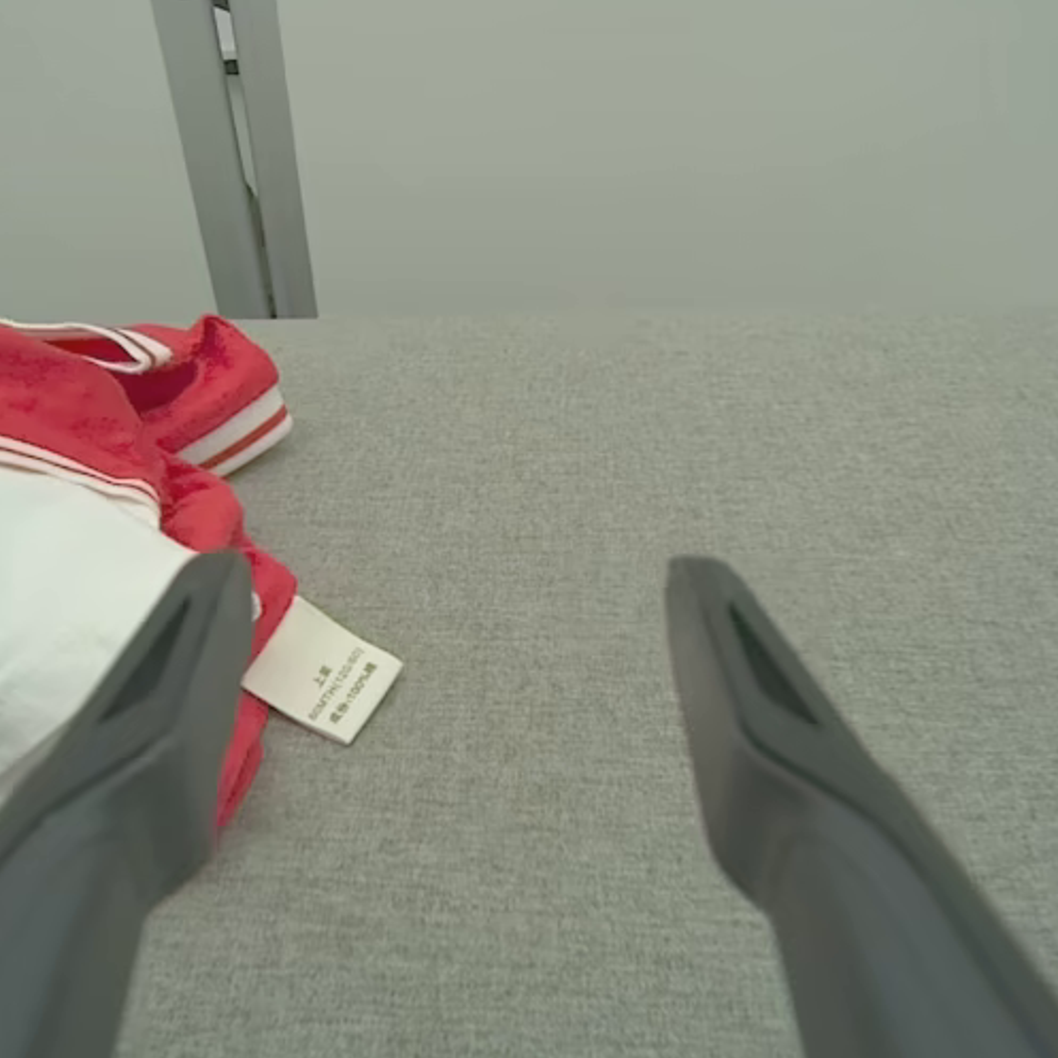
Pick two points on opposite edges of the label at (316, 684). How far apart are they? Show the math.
True span ≈ 2.7 cm
Opposite edges: (292, 723), (349, 633)
Span in the image = sqrt((349 - 292)^2 + (723 - 633)^2) = 107 px
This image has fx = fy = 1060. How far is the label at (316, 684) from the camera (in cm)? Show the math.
Distance = focal length * true span / span in the image = 1060 * 2.7 / 107 = 26.7 cm
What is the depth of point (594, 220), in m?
0.727
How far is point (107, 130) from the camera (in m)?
0.723
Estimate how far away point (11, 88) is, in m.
0.712
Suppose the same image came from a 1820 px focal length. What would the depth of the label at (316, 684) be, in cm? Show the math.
Distance = focal length * true span / span in the image = 1820 * 2.7 / 107 = 45.9 cm
